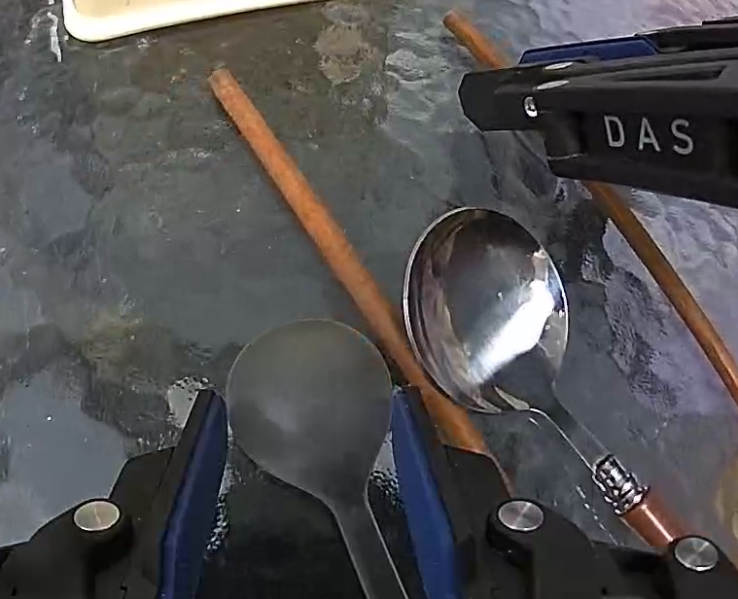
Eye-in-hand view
- Which one's further back, the shiny steel spoon seen at (488,306) or pixel (613,595)? Answer in a sentence.
- Of the shiny steel spoon seen at (488,306) and pixel (613,595), the more distant from the viewpoint is the shiny steel spoon seen at (488,306).
- For pixel (60,546) and pixel (237,348), whose distance to the camera is larger? Answer in a sentence.
- Out of pixel (60,546) and pixel (237,348), the one further from the camera is pixel (237,348).
- How far from the camera would you say the matte grey spoon seen at (308,399) is? I need it in mm. Answer in a sentence.
- From the viewpoint of this photo, the matte grey spoon seen at (308,399) is 133 millimeters away.
- Which one is closer to the lens, pixel (238,312) or pixel (373,592), in this image? Answer in a sentence.
- When pixel (238,312) and pixel (373,592) are compared by distance to the camera, the closer is pixel (373,592).
- how far away is pixel (3,535) from the camera in this shot
I need it in mm. Tell me briefly.
- Pixel (3,535) sits 110 millimeters from the camera.
- How far is pixel (717,464) from me, looking through this camera? I need it in mm. Tell me briefly.
- The camera is separated from pixel (717,464) by 145 millimeters.
- distance the shiny steel spoon seen at (488,306) and pixel (238,312)
I need it in mm. Answer in a sentence.
- The Euclidean distance from the shiny steel spoon seen at (488,306) to pixel (238,312) measures 60 millimeters.
